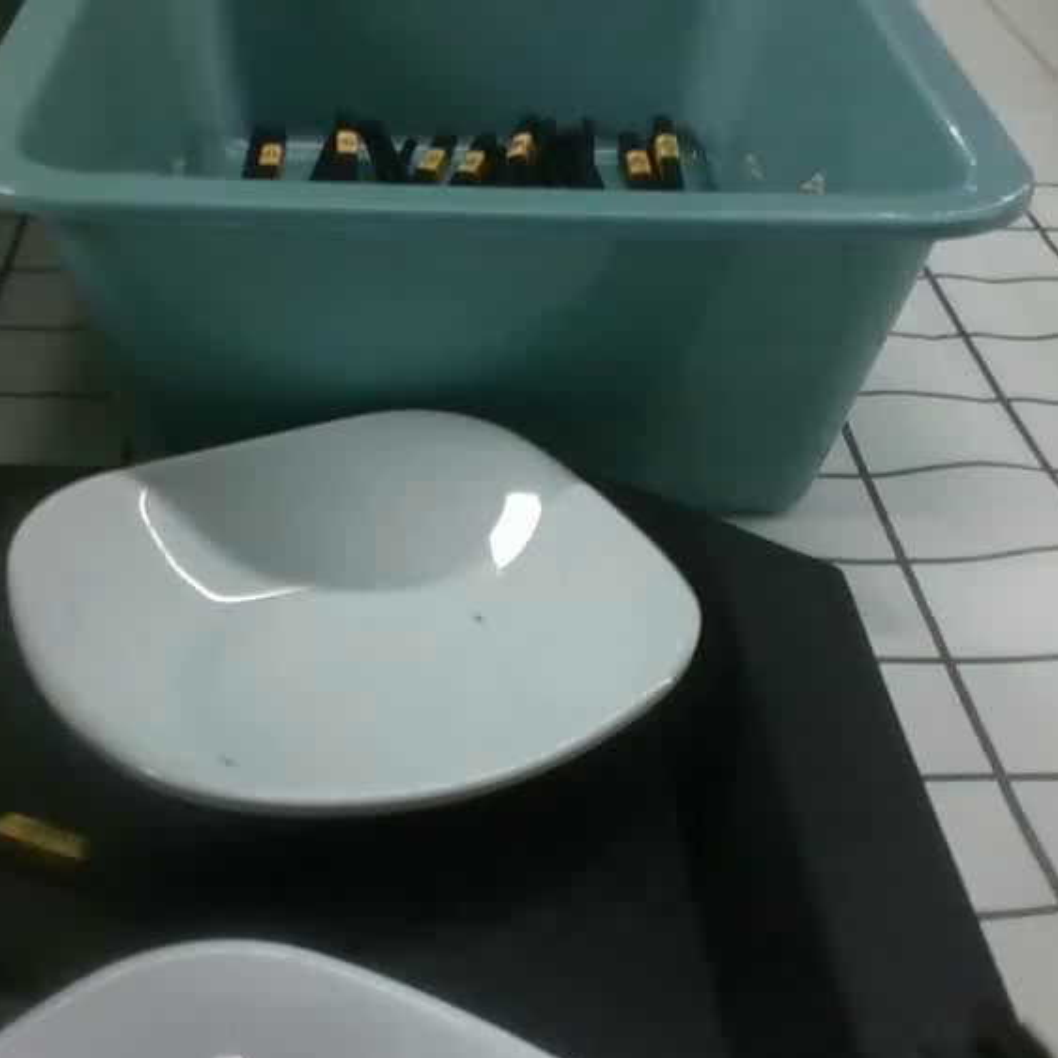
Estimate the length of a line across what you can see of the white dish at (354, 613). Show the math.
True size ≈ 13.0 cm
Edge pixels: (40, 689), (658, 551)
Apparent size = √((658 - 40)² + (689 - 551)²) = 633 px
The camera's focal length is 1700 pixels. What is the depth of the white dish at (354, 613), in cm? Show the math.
Depth = focal length × true size / apparent size = 1700 × 13.0 / 633 = 34.9 cm
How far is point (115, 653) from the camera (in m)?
0.34
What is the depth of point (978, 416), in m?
0.47
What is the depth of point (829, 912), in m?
0.28
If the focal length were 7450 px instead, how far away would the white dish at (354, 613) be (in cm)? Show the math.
Depth = focal length × true size / apparent size = 7450 × 13.0 / 633 = 153.0 cm
